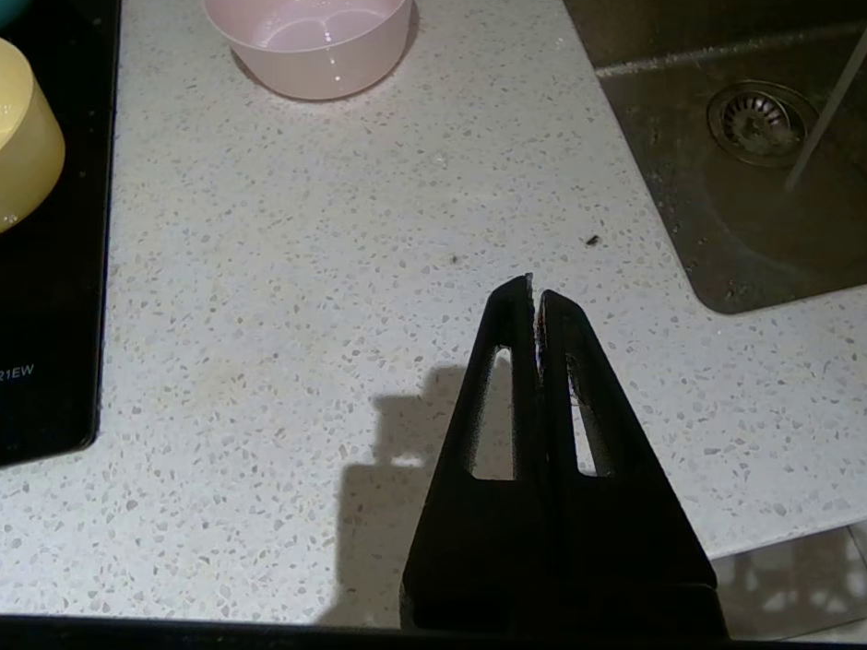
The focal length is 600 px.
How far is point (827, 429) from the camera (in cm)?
26.0
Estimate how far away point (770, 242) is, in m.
0.552
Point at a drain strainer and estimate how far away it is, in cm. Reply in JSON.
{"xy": [759, 113], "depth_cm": 62.6}
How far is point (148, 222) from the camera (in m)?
0.326
